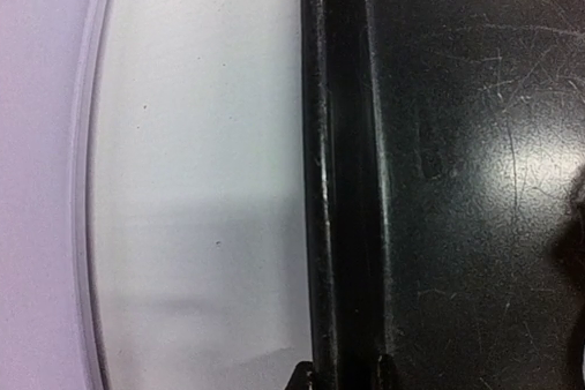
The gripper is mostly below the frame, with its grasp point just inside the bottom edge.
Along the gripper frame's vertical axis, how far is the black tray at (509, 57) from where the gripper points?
Up: 7 centimetres.

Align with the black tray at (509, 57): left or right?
Right.

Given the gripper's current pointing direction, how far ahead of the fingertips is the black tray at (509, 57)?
4 centimetres.

